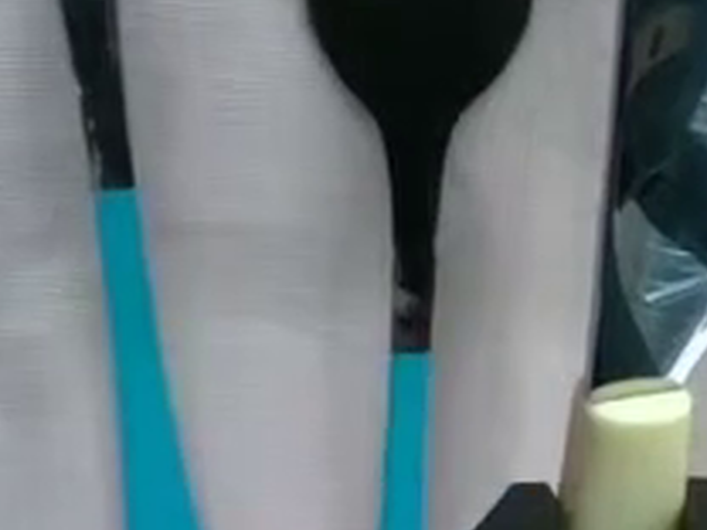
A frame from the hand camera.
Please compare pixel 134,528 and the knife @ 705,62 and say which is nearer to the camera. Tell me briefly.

It's the knife @ 705,62.

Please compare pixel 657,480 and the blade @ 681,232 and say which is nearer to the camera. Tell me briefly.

It's pixel 657,480.

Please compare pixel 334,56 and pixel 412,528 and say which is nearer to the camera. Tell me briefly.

It's pixel 334,56.

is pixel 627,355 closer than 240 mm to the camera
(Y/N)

Y

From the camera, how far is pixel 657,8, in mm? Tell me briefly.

Depth: 125 mm.

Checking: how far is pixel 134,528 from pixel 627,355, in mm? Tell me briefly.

Somewhere around 73 mm.

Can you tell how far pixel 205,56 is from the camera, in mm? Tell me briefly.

That's 130 mm.

